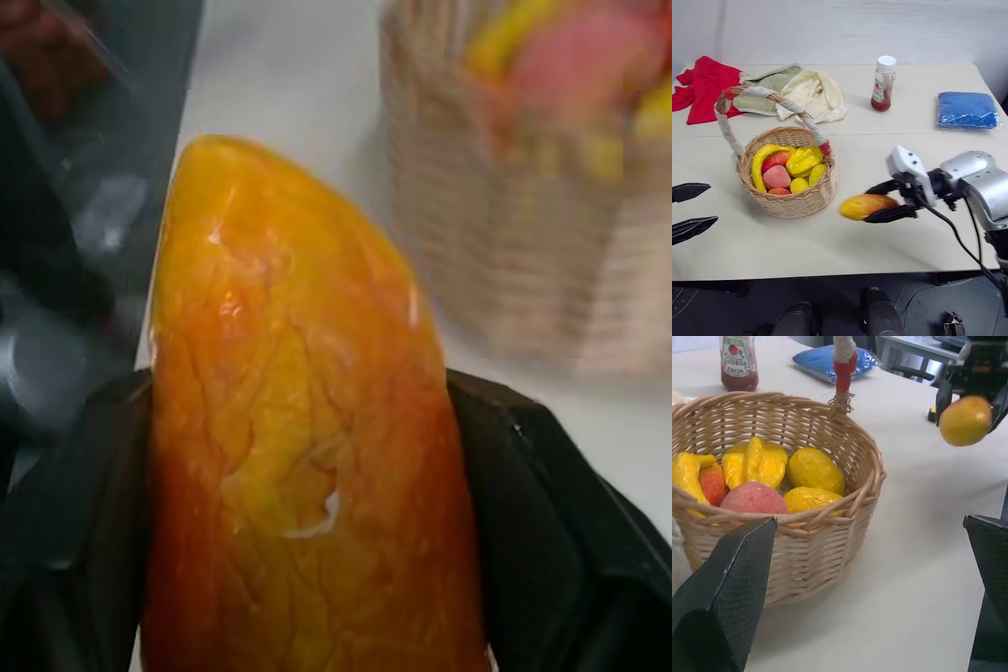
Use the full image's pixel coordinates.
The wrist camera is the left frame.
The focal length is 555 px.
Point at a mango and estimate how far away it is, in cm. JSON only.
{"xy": [301, 450], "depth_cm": 6.7}
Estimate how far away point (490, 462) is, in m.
0.068
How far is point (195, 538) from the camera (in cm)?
6.7
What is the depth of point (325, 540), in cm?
6.4
